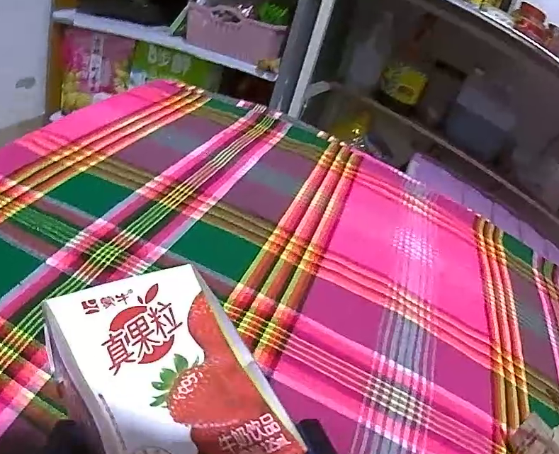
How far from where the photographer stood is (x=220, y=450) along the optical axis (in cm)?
9.6

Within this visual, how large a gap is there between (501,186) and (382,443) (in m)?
1.111

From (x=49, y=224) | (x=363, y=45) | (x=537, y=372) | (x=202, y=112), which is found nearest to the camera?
(x=49, y=224)

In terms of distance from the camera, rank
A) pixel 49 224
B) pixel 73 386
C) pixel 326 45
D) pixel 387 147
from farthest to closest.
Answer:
1. pixel 387 147
2. pixel 326 45
3. pixel 49 224
4. pixel 73 386

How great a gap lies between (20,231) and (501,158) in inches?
45.50

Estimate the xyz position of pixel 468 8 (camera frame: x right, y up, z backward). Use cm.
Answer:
(36.6, 41.7, -68.7)

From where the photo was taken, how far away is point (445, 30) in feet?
3.307

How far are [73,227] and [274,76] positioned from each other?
2.548ft

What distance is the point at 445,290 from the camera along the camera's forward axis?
25.5cm

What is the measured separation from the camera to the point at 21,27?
0.948m

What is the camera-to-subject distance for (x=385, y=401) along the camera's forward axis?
0.553 feet

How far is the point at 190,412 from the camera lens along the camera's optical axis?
10.2cm

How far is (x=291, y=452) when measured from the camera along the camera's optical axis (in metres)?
0.098

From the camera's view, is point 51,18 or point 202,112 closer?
point 202,112

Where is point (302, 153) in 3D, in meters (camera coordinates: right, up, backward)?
(0.020, 0.059, -0.345)

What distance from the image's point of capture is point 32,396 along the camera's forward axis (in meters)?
0.118

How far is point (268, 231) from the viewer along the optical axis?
0.239 meters

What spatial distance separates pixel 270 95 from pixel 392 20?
41.3cm

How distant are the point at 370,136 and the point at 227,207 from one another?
1052 mm

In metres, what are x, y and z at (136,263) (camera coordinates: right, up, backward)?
(-0.063, -0.016, -0.185)

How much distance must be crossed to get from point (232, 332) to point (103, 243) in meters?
0.096

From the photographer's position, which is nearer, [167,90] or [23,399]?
[23,399]

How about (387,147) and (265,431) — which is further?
(387,147)
